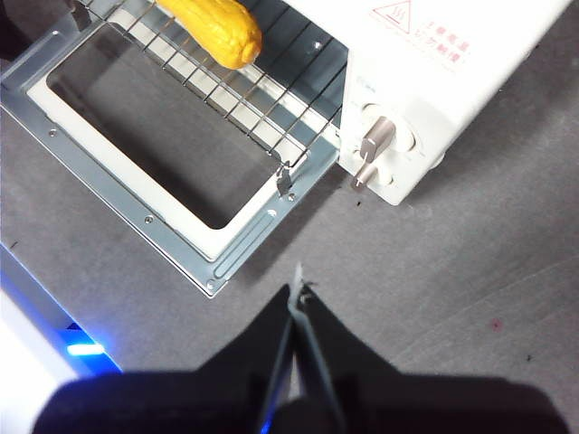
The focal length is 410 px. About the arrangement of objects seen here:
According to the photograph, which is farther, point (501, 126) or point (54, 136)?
point (501, 126)

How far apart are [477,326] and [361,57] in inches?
10.67

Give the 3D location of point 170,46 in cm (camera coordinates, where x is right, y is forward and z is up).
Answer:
(-12.1, 39.4, 16.3)

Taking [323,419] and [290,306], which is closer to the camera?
[323,419]

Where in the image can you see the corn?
(218, 27)

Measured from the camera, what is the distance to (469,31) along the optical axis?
19.3cm

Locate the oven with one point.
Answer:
(452, 63)

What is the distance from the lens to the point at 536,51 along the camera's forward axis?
40.8 centimetres

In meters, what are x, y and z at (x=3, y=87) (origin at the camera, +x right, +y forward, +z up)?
(-0.273, 0.378, 0.120)

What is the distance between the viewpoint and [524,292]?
365mm

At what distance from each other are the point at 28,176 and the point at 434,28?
1.309 feet

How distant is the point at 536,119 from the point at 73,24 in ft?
1.495

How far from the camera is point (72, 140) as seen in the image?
1.204ft

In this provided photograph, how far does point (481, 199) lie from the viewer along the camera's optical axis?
1.257ft

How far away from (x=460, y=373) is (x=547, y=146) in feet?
0.748

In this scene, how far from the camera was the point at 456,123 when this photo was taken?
7.44 inches

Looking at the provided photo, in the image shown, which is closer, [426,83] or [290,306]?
[290,306]

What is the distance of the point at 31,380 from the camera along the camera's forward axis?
37.3 centimetres

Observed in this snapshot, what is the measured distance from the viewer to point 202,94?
0.399 meters
